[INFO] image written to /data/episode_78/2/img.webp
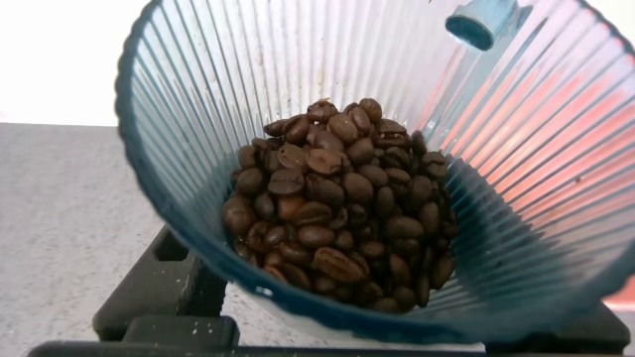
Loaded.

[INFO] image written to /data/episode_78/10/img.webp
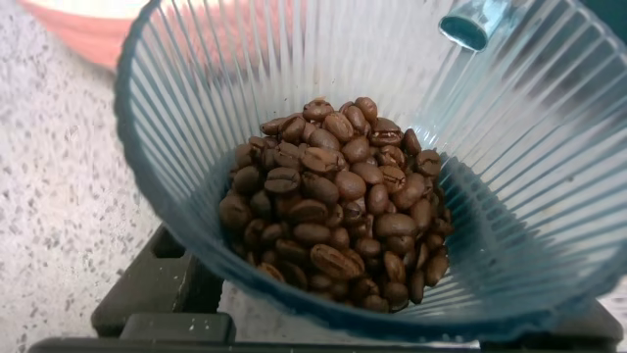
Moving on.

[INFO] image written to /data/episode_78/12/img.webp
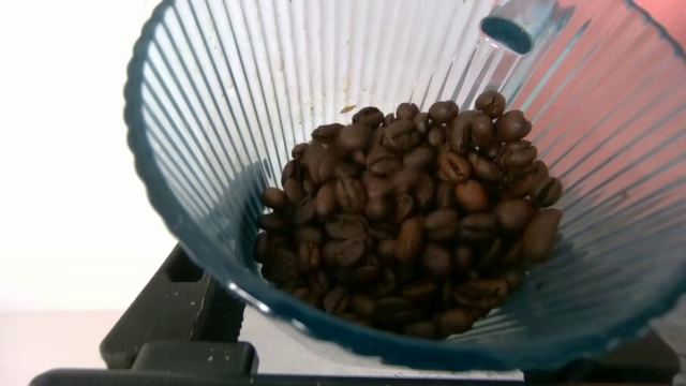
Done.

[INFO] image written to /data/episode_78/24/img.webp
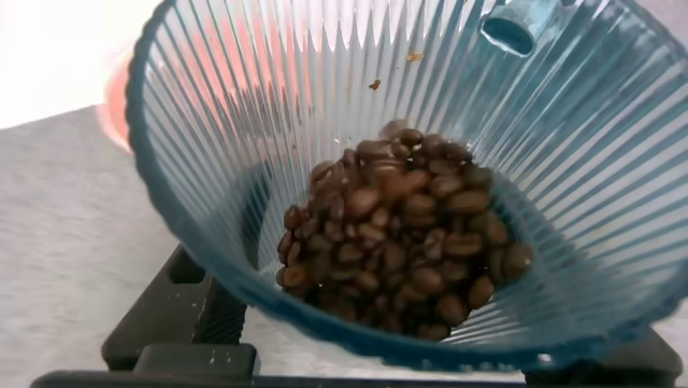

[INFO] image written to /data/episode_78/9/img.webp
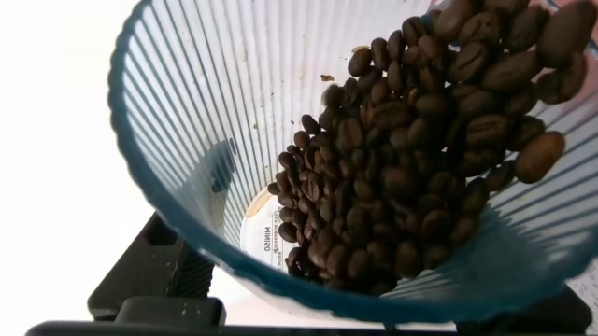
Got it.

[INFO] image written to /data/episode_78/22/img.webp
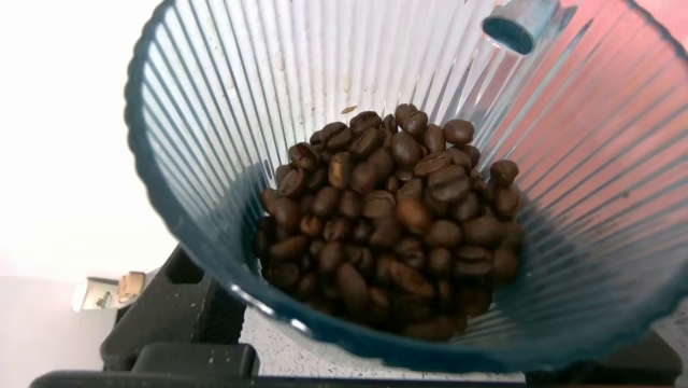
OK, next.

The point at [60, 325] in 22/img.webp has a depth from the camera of 0.947 meters.
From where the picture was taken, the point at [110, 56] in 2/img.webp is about 0.374 meters away.
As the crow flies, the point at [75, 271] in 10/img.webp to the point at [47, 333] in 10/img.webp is 0.025 meters.
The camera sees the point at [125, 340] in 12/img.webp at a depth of 0.068 meters.
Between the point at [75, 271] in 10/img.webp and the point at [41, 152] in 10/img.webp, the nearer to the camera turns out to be the point at [75, 271] in 10/img.webp.
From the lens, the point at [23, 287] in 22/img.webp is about 0.926 meters away.
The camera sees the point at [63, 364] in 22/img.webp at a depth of 0.927 meters.
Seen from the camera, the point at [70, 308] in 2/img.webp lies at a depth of 0.334 meters.
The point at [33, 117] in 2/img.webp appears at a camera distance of 0.560 meters.
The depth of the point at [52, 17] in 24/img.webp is 0.286 meters.
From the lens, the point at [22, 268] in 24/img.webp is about 0.276 meters away.
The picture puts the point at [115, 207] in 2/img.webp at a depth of 0.401 meters.
